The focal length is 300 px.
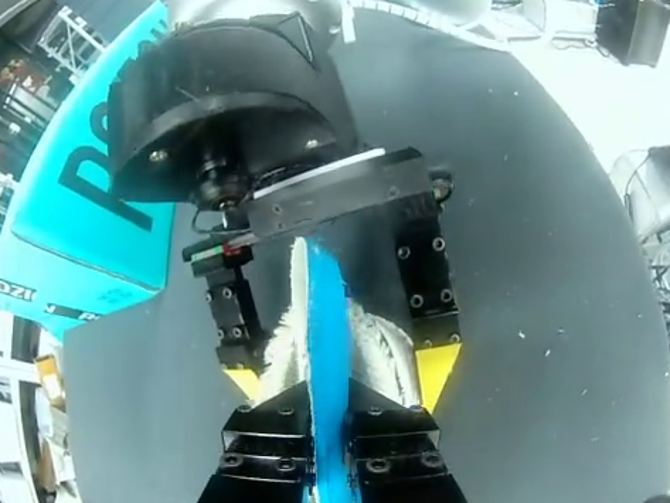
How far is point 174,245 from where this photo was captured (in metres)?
0.250

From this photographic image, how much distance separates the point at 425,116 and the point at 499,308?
0.149m

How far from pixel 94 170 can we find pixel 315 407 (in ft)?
0.808

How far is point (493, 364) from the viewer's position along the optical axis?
0.445 feet

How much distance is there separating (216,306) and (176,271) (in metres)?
0.122

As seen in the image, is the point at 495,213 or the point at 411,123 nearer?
the point at 495,213

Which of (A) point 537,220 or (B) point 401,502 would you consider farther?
(A) point 537,220

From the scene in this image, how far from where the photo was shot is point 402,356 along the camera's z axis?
0.121 metres

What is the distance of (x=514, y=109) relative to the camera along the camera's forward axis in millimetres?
185

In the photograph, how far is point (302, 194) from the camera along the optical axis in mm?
115

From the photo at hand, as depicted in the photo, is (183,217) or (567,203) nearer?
(567,203)

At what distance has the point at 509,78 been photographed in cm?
19.7

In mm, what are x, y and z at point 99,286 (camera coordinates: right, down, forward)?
(-204, 27, 200)

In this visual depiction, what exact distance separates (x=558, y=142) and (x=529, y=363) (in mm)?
157

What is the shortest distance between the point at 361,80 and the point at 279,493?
0.963 feet

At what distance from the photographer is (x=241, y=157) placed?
0.098m

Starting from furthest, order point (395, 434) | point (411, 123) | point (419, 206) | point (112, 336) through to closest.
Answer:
point (112, 336) > point (411, 123) > point (419, 206) > point (395, 434)

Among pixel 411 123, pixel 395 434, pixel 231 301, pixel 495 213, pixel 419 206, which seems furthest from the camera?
pixel 411 123

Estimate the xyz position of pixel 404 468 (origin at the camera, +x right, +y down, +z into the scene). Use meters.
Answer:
(0.018, 0.055, 0.061)

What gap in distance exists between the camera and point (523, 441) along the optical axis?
0.113 metres

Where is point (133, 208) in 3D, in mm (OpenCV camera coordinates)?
(-178, -41, 222)

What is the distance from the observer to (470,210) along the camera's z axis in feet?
0.559

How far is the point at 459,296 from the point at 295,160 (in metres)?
0.113
